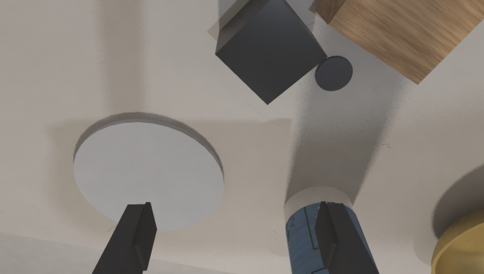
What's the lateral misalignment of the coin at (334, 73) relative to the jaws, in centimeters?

right: 5.3 centimeters

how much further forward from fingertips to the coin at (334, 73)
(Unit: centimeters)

7.0 centimeters

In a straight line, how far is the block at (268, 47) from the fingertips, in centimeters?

7.0 centimeters

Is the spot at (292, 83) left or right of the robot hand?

right

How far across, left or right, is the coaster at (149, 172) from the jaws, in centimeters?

left: 5.8 centimeters

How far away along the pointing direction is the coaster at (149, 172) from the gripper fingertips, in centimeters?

6.8 centimeters

